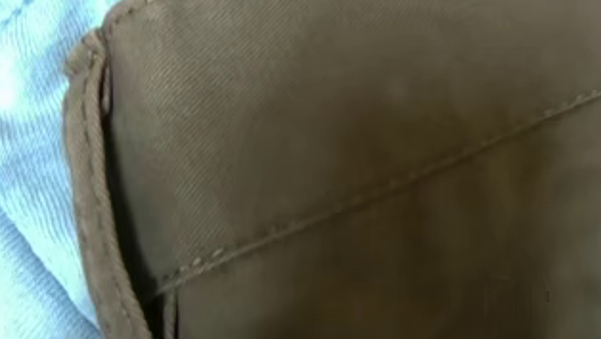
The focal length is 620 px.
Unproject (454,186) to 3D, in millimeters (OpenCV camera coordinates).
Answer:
(25, 3, 100)

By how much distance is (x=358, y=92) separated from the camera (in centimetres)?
10.0

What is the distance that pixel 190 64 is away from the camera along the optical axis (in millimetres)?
98

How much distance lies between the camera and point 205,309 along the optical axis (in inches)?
3.77

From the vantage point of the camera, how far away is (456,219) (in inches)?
3.91

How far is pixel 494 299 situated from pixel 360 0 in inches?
2.10

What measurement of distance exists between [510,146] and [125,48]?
0.208 feet

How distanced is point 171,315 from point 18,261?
26 mm

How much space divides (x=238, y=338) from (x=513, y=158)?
0.173 ft

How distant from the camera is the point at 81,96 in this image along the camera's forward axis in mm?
97

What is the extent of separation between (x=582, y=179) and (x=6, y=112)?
0.305ft

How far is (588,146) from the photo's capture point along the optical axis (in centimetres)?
10.1

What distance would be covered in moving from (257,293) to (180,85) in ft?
0.113

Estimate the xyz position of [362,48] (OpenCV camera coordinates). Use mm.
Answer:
(10, -20, 100)

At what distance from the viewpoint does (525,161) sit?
0.100 meters

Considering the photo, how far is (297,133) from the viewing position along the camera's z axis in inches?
3.90

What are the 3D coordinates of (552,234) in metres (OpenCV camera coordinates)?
(0.042, 0.011, 0.100)

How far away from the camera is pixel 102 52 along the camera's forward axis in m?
0.097
